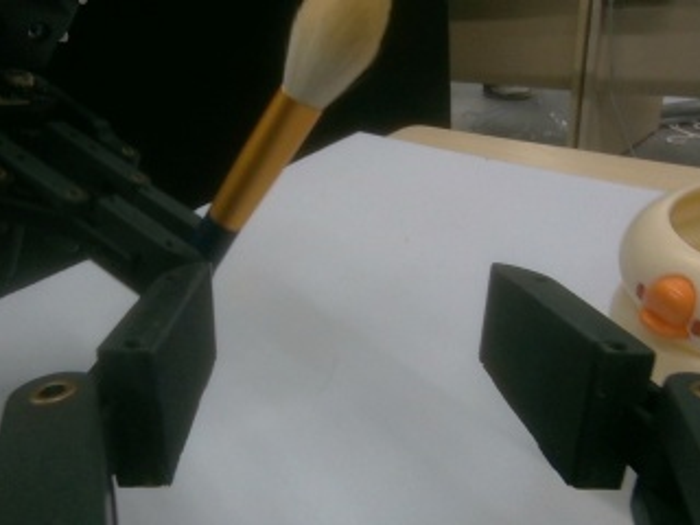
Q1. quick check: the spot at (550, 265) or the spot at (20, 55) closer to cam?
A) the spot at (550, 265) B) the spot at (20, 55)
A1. B

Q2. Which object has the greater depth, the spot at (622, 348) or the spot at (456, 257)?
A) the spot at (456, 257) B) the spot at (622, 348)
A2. A

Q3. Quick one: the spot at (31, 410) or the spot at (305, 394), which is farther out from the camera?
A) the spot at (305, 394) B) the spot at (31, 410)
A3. A

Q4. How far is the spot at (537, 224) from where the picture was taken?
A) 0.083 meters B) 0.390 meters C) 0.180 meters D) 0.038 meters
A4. B

